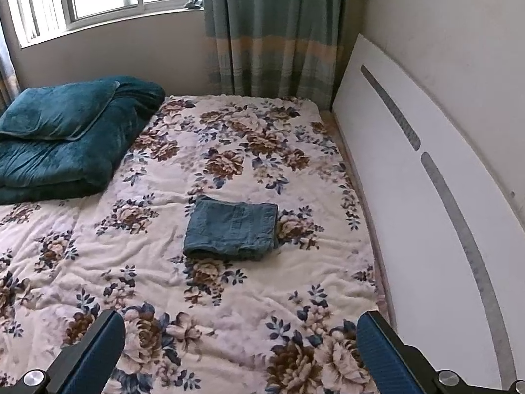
how wide would u say the pants near 230,230 is
A: 41.1 cm B: 28.5 cm
B
Say the depth of the pants near 230,230.
A: 95.5 cm B: 43.3 cm C: 64.3 cm D: 142.0 cm
A
In this picture, how far from the camera is the white board near 439,240?
A: 128.0 cm B: 66.4 cm
B
